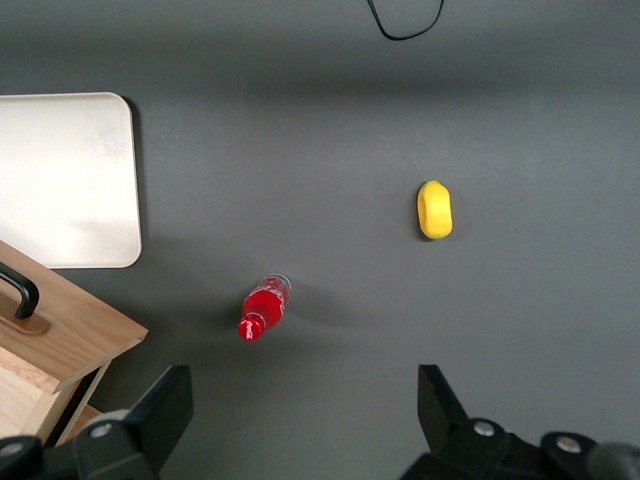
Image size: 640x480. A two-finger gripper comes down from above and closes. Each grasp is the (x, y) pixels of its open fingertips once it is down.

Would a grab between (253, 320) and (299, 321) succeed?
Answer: No

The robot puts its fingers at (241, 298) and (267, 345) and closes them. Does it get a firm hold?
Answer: Yes

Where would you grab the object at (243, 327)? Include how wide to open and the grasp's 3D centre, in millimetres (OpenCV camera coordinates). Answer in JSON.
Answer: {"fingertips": [[231, 313], [279, 327]], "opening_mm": 59, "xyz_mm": [-82, 95, 458]}

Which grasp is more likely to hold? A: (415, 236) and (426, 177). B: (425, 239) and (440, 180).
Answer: B

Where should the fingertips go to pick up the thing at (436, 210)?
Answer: [[412, 211], [451, 208]]

